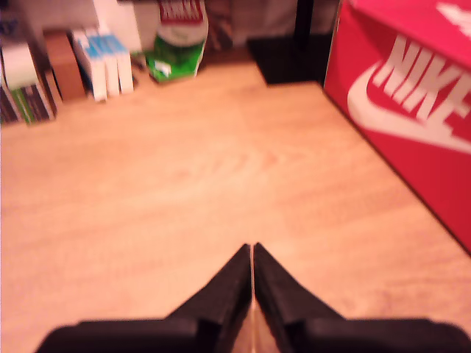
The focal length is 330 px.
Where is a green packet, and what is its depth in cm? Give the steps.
Location: (175, 56)
Opposite edges: (156, 35), (204, 46)
Size in pixels = sqrt((204 - 156)^2 + (46 - 35)^2) = 49 px
Real size: about 7.3 cm
Distance = focal length * real size / size in pixels = 330 * 7.3 / 49 = 49.2 cm
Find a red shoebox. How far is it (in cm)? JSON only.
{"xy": [398, 77], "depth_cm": 30.7}
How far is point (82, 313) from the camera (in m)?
0.21
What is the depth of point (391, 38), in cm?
31.0
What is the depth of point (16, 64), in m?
0.37
